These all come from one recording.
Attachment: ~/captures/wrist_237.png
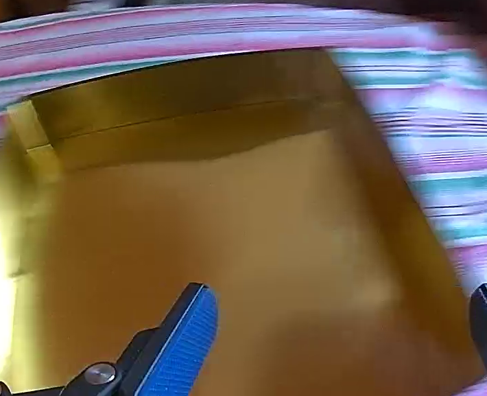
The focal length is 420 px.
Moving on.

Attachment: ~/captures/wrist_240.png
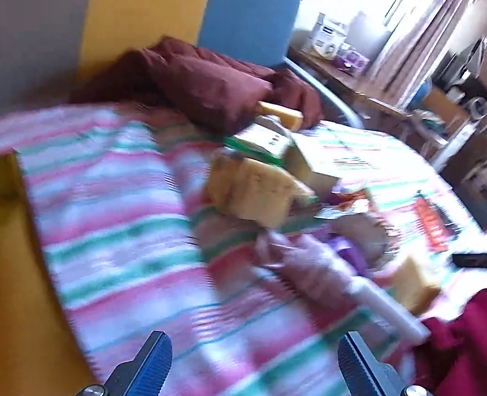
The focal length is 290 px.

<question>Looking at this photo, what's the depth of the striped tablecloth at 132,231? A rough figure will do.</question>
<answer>258 mm</answer>
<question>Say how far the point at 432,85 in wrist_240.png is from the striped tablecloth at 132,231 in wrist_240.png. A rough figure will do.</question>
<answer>2735 mm</answer>
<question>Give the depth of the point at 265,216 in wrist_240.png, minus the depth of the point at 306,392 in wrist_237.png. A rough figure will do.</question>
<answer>87 mm</answer>
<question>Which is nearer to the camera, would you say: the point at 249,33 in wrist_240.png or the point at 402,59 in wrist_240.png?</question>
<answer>the point at 249,33 in wrist_240.png</answer>
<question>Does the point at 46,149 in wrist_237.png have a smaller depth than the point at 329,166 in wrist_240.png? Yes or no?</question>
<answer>yes</answer>
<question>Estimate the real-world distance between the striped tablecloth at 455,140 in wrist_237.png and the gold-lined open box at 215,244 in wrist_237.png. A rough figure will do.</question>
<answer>211 mm</answer>
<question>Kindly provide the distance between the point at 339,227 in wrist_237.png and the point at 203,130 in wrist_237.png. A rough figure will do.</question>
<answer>136 mm</answer>
